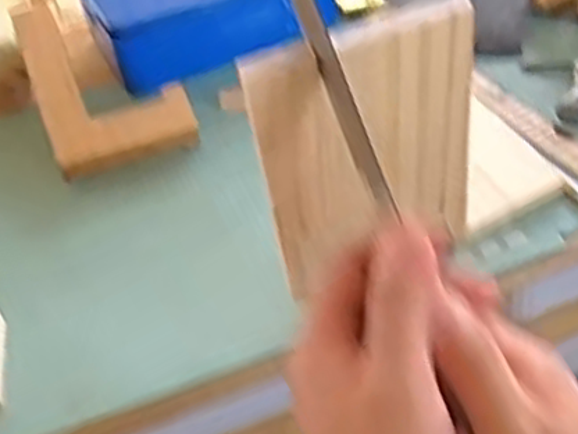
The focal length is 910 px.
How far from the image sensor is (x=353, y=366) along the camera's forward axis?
0.315 metres

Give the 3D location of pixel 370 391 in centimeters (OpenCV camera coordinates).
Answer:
(2.8, 6.0, 30.9)

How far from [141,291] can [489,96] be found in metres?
0.286

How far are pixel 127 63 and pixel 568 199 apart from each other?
1.127 ft

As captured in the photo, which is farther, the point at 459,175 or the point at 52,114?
the point at 52,114

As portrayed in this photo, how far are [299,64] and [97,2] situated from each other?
18.26 inches

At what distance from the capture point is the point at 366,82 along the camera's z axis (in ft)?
1.254

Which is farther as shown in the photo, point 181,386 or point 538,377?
point 181,386

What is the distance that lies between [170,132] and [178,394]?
20.9cm

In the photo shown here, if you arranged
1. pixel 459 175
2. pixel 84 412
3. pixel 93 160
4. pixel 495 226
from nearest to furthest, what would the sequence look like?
pixel 459 175 < pixel 84 412 < pixel 495 226 < pixel 93 160

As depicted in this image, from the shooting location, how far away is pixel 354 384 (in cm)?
31.2

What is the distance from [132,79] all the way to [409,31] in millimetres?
377

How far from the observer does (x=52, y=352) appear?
54.7 centimetres

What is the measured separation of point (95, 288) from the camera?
0.578 meters

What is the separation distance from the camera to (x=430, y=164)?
43.4 cm

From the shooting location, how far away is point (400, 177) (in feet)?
1.401

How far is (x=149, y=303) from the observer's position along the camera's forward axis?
568 millimetres

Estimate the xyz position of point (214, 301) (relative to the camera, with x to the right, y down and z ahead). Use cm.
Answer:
(-4.6, 5.2, 56.5)

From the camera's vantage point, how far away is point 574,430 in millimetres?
305

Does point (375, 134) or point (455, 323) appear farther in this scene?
point (375, 134)

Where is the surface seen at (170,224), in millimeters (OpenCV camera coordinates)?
(-78, 6, 605)

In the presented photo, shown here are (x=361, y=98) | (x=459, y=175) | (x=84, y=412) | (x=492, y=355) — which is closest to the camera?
(x=492, y=355)

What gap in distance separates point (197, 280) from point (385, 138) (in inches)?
8.19
